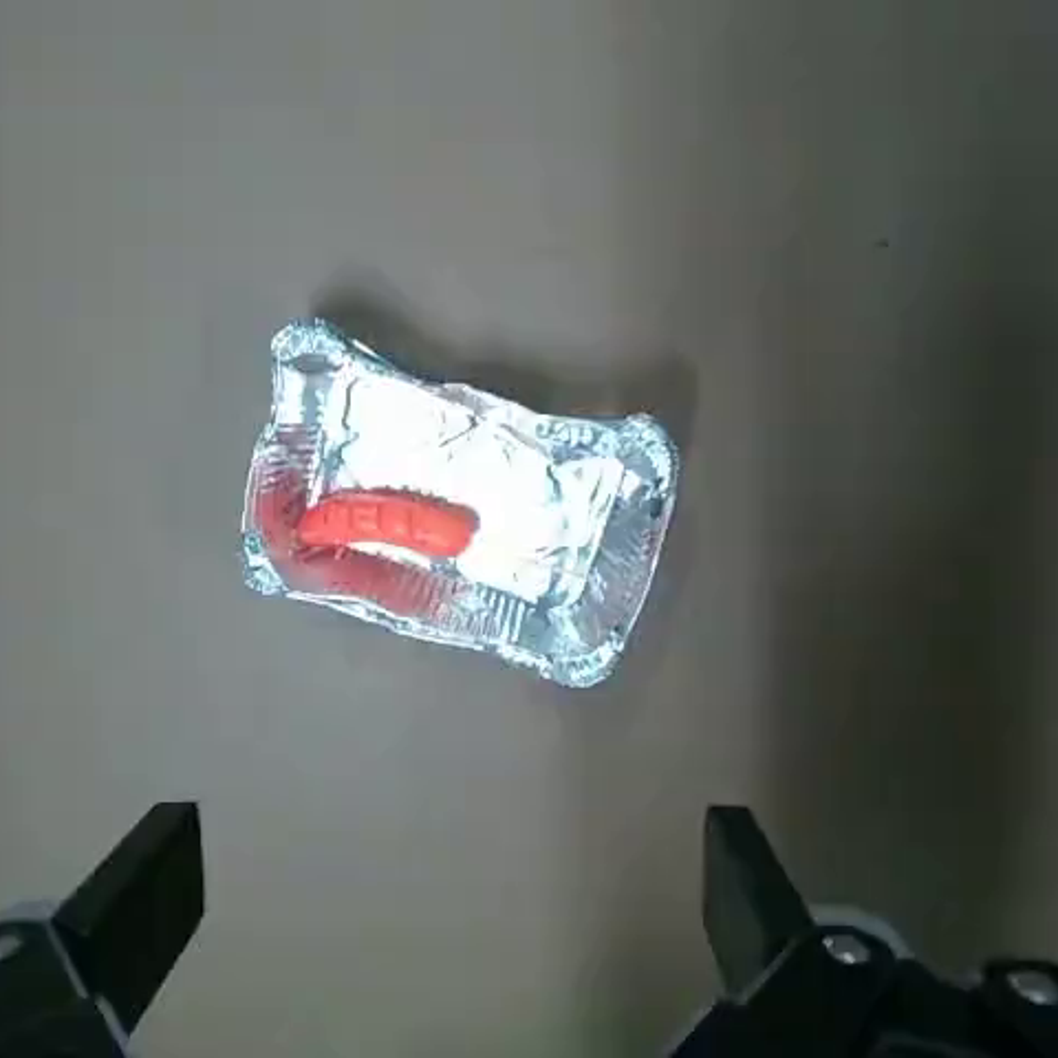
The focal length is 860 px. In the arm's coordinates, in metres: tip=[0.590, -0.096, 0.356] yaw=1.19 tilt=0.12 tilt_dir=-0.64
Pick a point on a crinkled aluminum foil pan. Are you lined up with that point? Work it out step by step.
Crinkled aluminum foil pan: pixel (543, 477)
Going straight down, the gripper lands at: (517, 487)
Offset right in the picture ≈ 0.014 m
Offset up in the picture ≈ 0.008 m
Picture right, in the arm's axes = (cos(yaw), sin(yaw)) = (cos(1.19), sin(1.19)) = (0.372, 0.928)
Picture up, in the arm's axes = (-sin(yaw), cos(yaw)) = (-0.928, 0.372)
Move = offset right * picture right + offset up * picture up = 0.014 * (0.372, 0.928) + 0.008 * (-0.928, 0.372) = (-0.002, 0.016) m
New position = tip + move = (0.590, -0.096) + (-0.002, 0.016) = (0.588, -0.080) m
Length of the move = sqrt((-0.002)^2 + 0.016^2) = 0.016 m
Lined up (within 0.02 m)? 0.016 < 0.02, so yes
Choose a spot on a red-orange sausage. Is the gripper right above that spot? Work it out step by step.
Red-orange sausage: pixel (375, 525)
Going straight down, the gripper lands at: (517, 487)
Offset right in the picture ≈ -0.081 m
Offset up in the picture ≈ -0.023 m
Picture right, in the arm's axes = (cos(yaw), sin(yaw)) = (cos(1.19), sin(1.19)) = (0.372, 0.928)
Picture up, in the arm's axes = (-sin(yaw), cos(yaw)) = (-0.928, 0.372)
Move = offset right * picture right + offset up * picture up = -0.081 * (0.372, 0.928) + (-0.023) * (-0.928, 0.372) = (-0.009, -0.084) m
New position = tip + move = (0.590, -0.096) + (-0.009, -0.084) = (0.581, -0.180) m
Length of the move = sqrt((-0.009)^2 + (-0.084)^2) = 0.084 m
Lined up (within 0.02 m)? 0.084 >= 0.02, so no
